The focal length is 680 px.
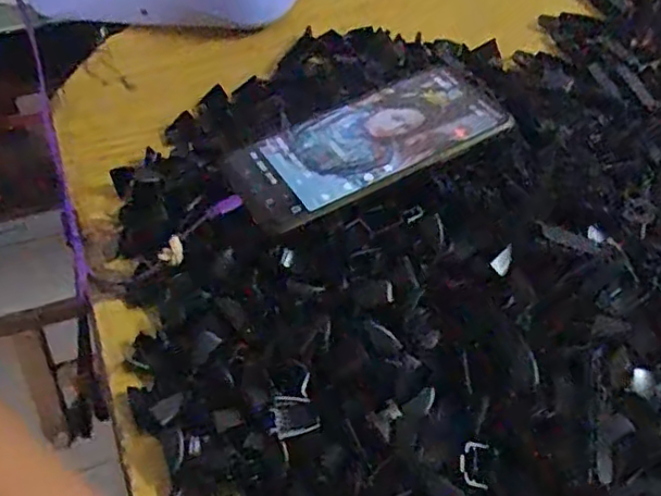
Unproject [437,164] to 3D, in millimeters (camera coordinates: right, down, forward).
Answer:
(61, -47, 386)

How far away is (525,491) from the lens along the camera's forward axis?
29.3 cm

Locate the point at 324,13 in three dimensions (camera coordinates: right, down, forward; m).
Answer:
(-0.005, -0.181, 0.524)

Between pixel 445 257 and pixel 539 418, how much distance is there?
93mm

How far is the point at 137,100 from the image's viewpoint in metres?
0.473

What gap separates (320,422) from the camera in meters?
0.314

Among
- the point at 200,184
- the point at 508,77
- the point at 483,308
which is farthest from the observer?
the point at 508,77

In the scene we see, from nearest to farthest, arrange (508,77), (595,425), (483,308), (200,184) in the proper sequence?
(595,425) < (483,308) < (200,184) < (508,77)

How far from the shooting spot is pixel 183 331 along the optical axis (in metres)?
0.358

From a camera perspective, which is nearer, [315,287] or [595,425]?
[595,425]

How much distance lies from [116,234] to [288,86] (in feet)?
0.510

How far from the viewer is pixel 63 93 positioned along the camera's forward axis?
1.553ft

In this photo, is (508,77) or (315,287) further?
(508,77)

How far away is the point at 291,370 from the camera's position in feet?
1.069

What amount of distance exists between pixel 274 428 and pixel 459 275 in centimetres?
12.0

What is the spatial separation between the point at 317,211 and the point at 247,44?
0.198 metres

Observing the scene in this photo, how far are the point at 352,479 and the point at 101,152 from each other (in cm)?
27.5

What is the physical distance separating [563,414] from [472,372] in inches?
1.73

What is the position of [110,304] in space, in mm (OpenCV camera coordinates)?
(-123, 31, 379)

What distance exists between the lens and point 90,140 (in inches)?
17.90

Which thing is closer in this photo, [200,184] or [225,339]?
[225,339]

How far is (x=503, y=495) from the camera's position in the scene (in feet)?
0.963

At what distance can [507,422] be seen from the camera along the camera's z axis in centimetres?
30.5
